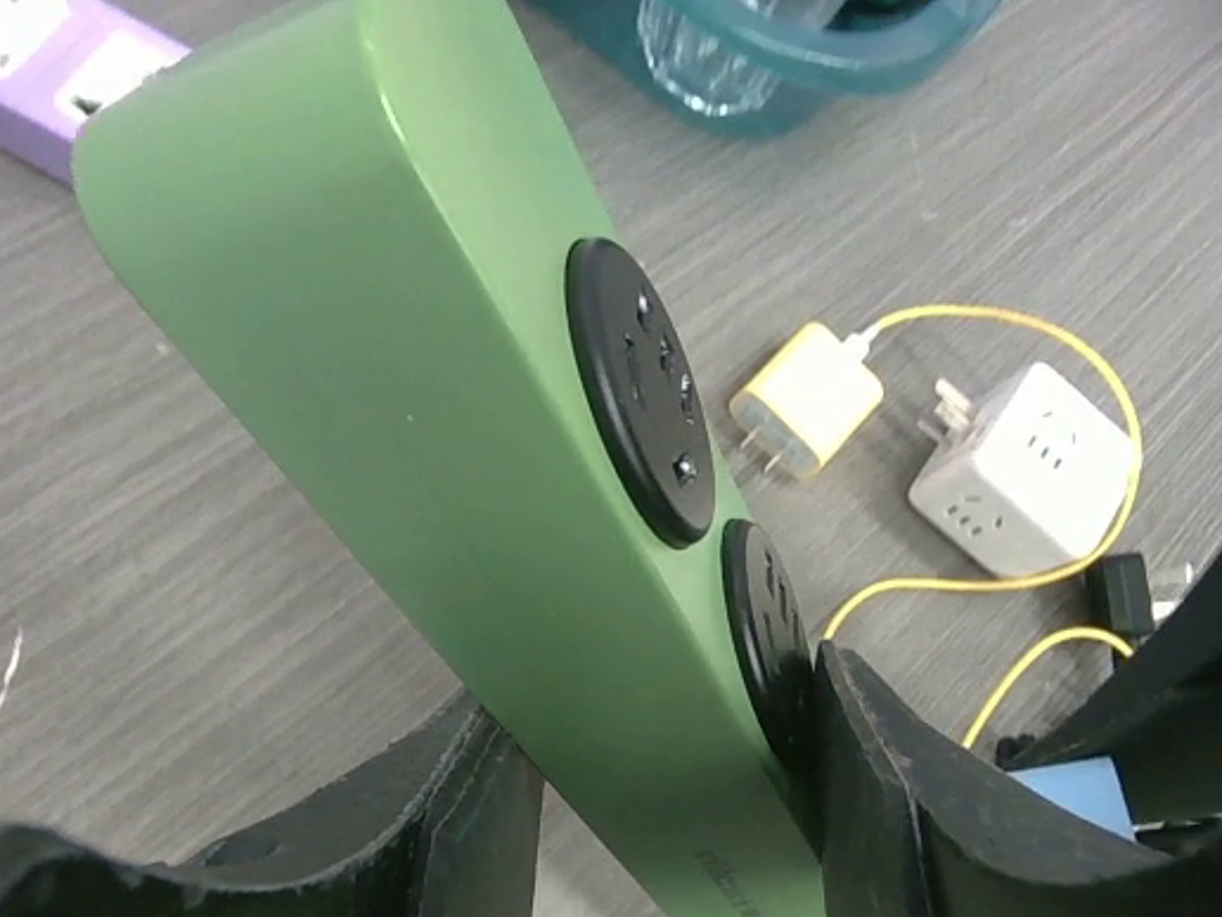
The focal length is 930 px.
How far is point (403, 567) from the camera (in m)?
0.10
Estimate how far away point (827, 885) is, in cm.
12.1
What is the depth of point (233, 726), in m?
0.29
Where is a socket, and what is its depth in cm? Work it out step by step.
Pixel: (640, 389)
Edge pixels: (591, 240), (691, 541)
Apparent size = sqrt((691 - 591)^2 + (541 - 240)^2) = 317 px
Physical size: about 3.4 cm
Depth = focal length * physical size / apparent size = 930 * 3.4 / 317 = 10.0 cm
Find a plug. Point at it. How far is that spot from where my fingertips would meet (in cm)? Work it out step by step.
Where the fingertips would meet: pixel (672, 673), depth: about 14.9 cm
Plug: pixel (815, 394), depth: about 34.8 cm
Forward = object depth - fingertip depth = 34.8 - 14.9 = 19.9 cm
Right of the fingertips: about 4.9 cm
Down from the fingertips: about -8.0 cm
Total distance = sqrt(forward^2 + right^2 + down^2) = sqrt(19.9^2 + 4.9^2 + (-8.0)^2) = 22.0 cm
